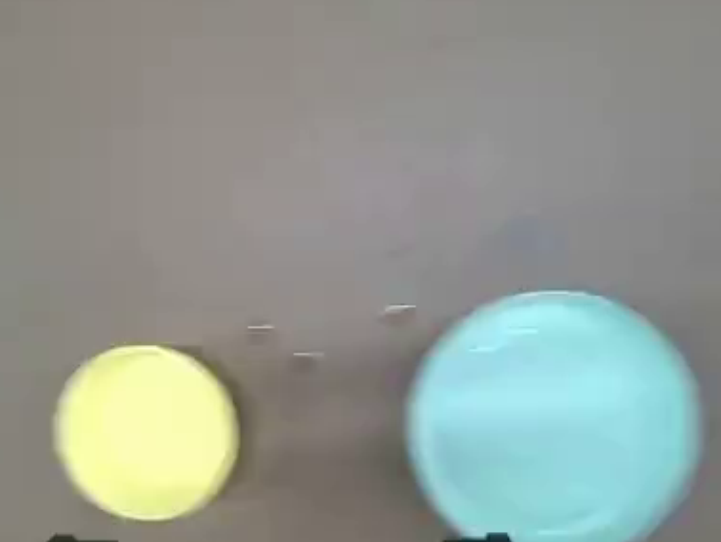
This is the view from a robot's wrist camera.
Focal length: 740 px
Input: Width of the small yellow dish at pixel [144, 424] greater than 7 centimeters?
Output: yes
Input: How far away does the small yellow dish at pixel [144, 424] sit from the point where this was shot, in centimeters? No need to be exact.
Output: about 53 centimeters
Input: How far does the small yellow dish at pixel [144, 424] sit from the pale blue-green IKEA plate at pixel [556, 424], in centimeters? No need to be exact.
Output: about 29 centimeters
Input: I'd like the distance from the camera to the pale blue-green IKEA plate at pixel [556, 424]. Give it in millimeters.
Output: about 503 millimeters
